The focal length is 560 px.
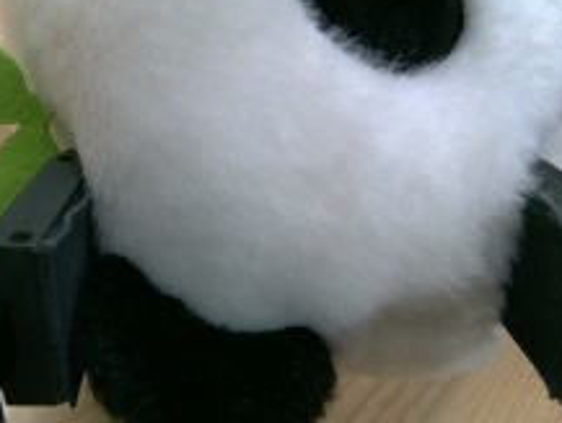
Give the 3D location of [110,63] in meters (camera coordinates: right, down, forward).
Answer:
(-0.027, -0.023, 0.086)

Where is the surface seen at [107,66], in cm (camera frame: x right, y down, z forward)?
(-2.8, -2.3, 8.6)

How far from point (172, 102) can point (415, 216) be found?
0.134 feet

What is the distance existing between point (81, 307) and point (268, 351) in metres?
0.031

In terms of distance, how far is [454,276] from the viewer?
0.087m

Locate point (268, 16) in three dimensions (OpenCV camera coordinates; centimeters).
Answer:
(-0.2, -2.8, 8.0)

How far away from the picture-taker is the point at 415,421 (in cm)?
14.2

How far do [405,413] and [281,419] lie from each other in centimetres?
6.1

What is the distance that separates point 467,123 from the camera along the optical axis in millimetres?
89

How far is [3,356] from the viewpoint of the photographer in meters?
0.069

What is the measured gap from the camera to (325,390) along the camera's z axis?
9.5 cm

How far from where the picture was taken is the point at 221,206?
8.6 cm

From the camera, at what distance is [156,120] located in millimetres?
84

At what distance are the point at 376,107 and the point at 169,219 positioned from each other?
3.6 cm

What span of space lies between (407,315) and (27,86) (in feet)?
0.252

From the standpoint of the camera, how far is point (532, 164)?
0.086 meters

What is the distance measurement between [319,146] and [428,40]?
2.4cm

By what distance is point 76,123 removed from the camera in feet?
0.273
